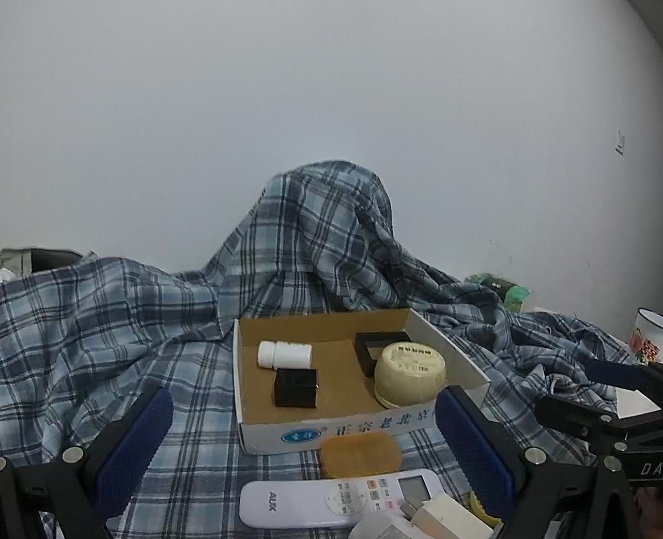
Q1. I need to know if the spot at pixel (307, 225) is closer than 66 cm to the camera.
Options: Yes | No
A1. Yes

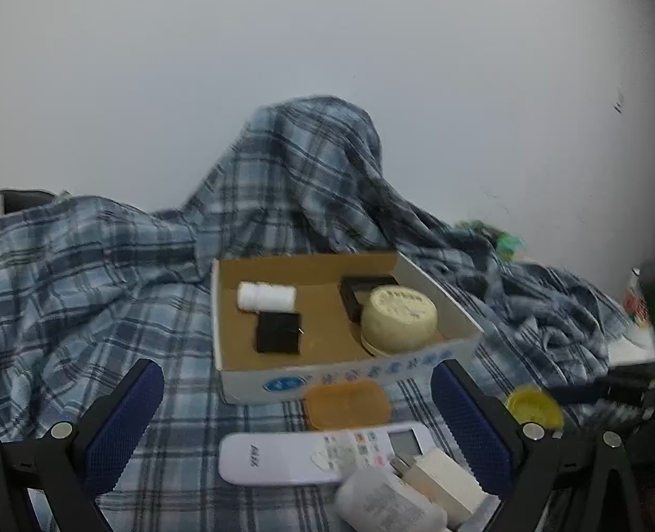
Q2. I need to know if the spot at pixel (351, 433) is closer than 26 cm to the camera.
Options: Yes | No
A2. Yes

